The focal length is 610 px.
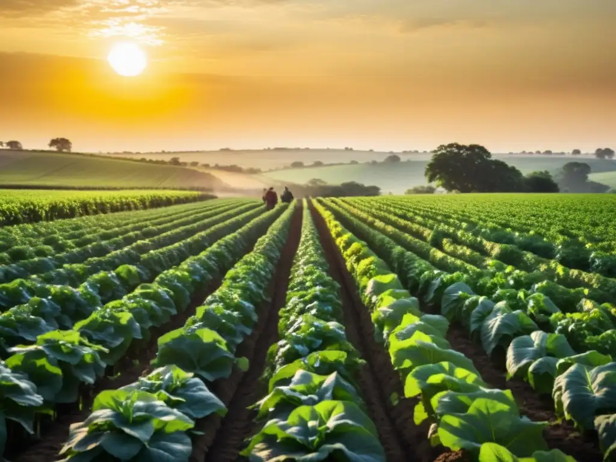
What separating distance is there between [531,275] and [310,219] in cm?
2480

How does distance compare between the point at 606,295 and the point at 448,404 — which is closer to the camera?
the point at 448,404

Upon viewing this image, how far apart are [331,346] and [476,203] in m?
42.1

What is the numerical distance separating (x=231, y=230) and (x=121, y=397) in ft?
79.7

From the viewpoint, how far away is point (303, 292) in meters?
9.98

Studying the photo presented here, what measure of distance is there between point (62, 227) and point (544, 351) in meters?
23.8

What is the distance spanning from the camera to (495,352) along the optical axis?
26.9ft

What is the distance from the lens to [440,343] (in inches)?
264

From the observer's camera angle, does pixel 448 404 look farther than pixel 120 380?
No

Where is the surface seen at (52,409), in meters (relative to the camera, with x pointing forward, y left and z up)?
(6.77, 2.82, -1.97)

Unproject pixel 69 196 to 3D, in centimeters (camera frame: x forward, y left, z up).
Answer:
(4438, 1724, 250)

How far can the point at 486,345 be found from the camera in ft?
25.4

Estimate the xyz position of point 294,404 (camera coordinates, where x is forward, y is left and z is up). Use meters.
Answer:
(5.17, 0.11, -1.46)

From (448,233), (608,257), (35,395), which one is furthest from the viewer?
(448,233)

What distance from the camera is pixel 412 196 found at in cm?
7756

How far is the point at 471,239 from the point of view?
20.9 m

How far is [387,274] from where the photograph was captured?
11852 mm

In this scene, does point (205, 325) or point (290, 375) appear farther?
point (205, 325)

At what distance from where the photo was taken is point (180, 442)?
4.75 m

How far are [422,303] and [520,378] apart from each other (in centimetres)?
545

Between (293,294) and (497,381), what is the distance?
3.94 m

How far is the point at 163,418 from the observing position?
4.71 metres

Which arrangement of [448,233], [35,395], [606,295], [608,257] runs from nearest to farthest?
[35,395] < [606,295] < [608,257] < [448,233]
